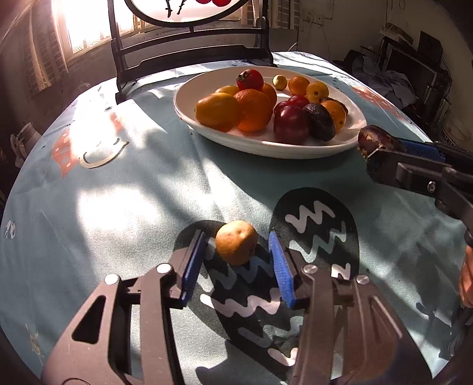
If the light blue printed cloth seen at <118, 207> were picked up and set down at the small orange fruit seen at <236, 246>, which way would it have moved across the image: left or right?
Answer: right
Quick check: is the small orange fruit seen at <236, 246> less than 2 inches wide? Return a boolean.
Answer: true
